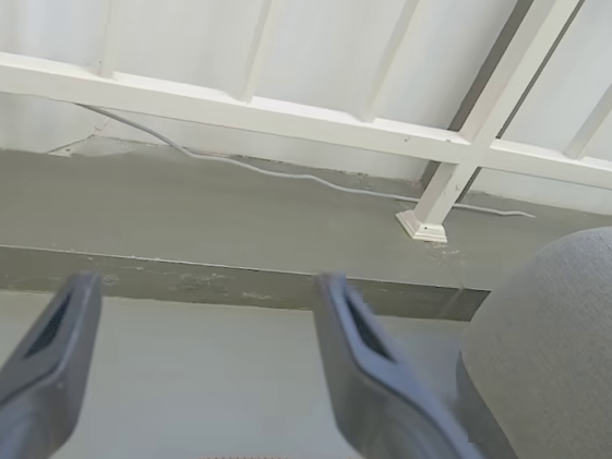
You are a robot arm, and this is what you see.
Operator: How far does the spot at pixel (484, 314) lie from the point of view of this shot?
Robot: In camera coordinates, the spot at pixel (484, 314) has a depth of 70.0 cm.
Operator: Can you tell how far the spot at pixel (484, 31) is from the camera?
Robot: The camera depth at the spot at pixel (484, 31) is 107.0 cm.
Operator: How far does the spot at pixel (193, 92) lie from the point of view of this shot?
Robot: In this image, the depth of the spot at pixel (193, 92) is roughly 74.1 cm.
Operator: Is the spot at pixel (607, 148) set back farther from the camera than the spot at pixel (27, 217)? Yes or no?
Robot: Yes
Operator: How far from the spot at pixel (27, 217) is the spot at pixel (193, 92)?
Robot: In the real scene, the spot at pixel (193, 92) and the spot at pixel (27, 217) are separated by 29.0 cm, point to point.
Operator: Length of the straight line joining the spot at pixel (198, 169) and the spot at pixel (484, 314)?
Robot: From the spot at pixel (198, 169) to the spot at pixel (484, 314) it is 51.6 cm.
